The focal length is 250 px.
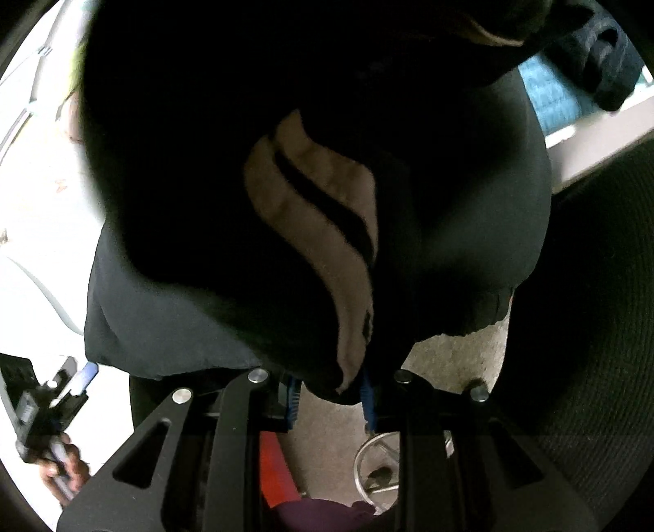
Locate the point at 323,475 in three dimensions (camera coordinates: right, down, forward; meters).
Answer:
(-0.013, 0.682, 0.612)

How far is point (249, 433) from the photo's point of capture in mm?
57

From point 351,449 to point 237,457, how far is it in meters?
0.742

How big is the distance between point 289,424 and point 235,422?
0.019 meters

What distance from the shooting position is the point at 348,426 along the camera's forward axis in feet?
1.965

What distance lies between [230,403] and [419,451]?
5.8cm

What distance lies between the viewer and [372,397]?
2.98 inches

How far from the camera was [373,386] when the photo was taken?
80 millimetres

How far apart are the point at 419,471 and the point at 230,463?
46 mm

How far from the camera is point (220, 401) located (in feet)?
0.229

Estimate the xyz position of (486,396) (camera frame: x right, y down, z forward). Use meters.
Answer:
(0.055, 0.045, 0.065)

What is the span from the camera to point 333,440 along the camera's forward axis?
0.607 m

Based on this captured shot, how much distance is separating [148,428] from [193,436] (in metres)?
0.015

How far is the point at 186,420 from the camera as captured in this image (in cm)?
5.6

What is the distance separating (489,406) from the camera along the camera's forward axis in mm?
61

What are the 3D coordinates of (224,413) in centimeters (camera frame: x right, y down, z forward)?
(-3.2, 4.5, 6.3)

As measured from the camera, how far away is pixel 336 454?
60.5 cm
